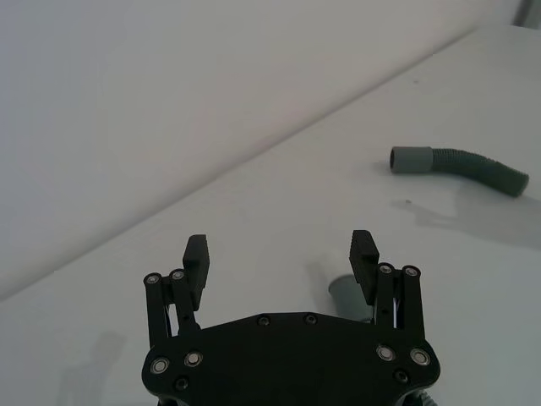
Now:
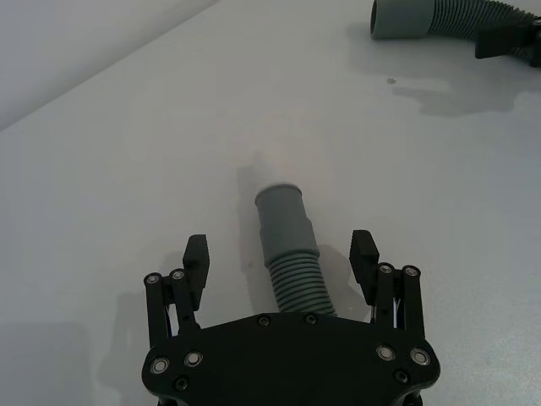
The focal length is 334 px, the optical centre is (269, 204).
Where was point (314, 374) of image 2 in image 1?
on the gripper
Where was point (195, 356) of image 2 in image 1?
on the gripper
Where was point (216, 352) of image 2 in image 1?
on the gripper
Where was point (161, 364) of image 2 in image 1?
on the gripper
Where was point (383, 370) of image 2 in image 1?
on the gripper
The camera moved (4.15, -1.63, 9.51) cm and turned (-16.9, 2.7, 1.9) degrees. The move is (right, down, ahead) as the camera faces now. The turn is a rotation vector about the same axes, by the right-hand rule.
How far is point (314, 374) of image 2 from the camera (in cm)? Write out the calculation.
Same point in image 1: it moves with the camera, so can't triangulate
Estimated depth: about 9.5 cm
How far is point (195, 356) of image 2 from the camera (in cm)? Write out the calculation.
Same point in image 1: it moves with the camera, so can't triangulate
Estimated depth: about 10.1 cm
